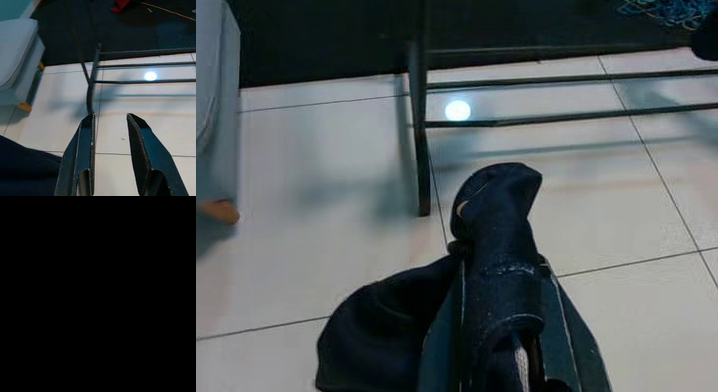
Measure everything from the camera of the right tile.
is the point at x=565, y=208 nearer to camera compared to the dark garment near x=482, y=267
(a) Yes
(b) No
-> b
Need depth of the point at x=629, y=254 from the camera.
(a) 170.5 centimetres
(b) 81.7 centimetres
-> b
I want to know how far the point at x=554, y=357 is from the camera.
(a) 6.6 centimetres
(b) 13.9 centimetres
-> a
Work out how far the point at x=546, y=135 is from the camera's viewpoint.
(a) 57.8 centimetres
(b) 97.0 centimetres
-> b
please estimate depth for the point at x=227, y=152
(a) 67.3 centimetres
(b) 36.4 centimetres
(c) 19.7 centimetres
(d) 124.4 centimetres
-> a
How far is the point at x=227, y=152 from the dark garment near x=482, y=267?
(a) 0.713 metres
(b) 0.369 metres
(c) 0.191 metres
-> a
